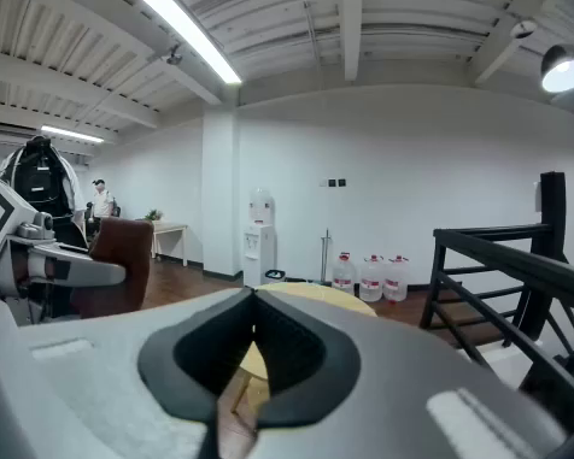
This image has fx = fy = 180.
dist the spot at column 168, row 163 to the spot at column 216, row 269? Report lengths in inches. I'd say 83.0 in.
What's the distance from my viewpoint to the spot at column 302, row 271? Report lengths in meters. It's about 2.424 m away.
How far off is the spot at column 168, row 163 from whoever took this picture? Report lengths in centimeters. 268.7 cm.
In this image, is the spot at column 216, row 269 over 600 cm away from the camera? no
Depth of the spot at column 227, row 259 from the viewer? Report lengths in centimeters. The spot at column 227, row 259 sits about 246.6 cm away.
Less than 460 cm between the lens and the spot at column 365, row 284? yes
